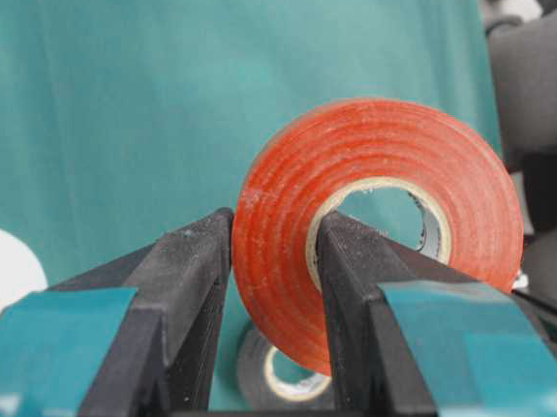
The distance from the camera to point 77,180 minus the distance to point 474,266 comes out to 19 cm.
In camera coordinates, the orange tape roll located at 383,217 has a depth of 35 cm.
Relative to the camera, point 88,359 sits at a depth of 8 cm.
In the comparison between point 501,399 and point 310,138, the closer to the camera is point 501,399.
The photo places point 403,363 at a depth of 8 cm.
The camera depth at point 396,307 is 9 cm.
